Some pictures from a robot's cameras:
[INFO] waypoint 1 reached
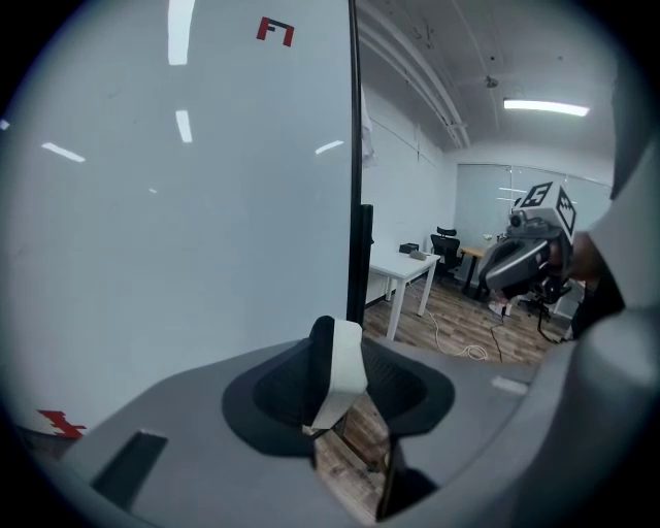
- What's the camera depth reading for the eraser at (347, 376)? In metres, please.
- ~0.093 m
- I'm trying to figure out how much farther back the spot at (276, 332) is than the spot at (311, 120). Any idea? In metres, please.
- ~0.050 m
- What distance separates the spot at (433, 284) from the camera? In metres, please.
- ~2.543 m
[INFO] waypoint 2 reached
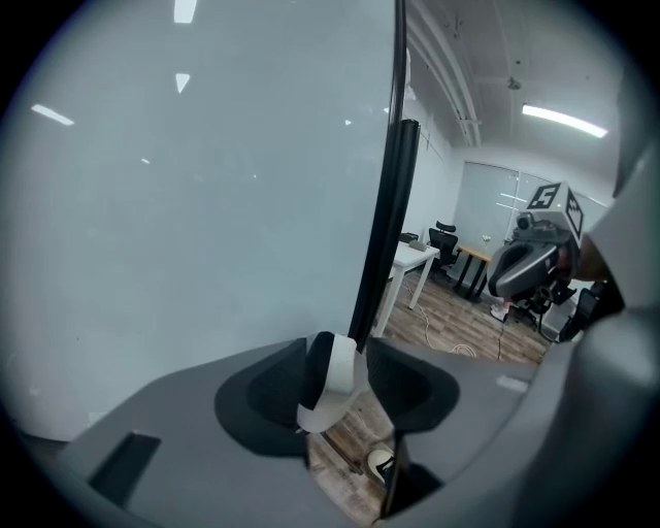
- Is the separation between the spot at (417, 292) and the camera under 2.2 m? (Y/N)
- Y
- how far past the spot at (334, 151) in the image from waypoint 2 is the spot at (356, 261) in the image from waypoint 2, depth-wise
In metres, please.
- ~0.061 m
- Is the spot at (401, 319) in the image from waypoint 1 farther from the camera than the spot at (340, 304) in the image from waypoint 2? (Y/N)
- Y
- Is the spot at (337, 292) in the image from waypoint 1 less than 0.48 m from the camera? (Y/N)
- Y
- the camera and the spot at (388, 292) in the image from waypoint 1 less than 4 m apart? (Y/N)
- Y
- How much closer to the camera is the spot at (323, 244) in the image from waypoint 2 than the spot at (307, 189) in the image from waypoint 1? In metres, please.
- 0.061 m
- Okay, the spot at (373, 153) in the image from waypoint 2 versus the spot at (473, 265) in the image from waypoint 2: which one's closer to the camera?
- The spot at (373, 153) in the image from waypoint 2
